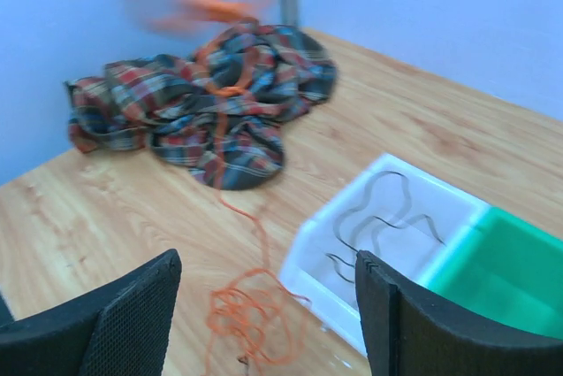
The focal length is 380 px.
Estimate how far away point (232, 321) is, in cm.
38.8
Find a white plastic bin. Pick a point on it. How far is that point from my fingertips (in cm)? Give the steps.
Where the fingertips would meet: pixel (268, 260), depth ~ 14.9 cm
White plastic bin: pixel (407, 247), depth ~ 42.9 cm
Ahead = object depth - fingertip depth = 42.9 - 14.9 = 28.0 cm
Right of the fingertips ~ 14.6 cm
Down from the fingertips ~ 2.2 cm
Straight-line distance = sqrt(ahead**2 + right**2 + down**2) = sqrt(28.0**2 + 14.6**2 + 2.2**2) = 31.7 cm
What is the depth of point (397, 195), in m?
0.41
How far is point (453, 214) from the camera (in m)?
0.38
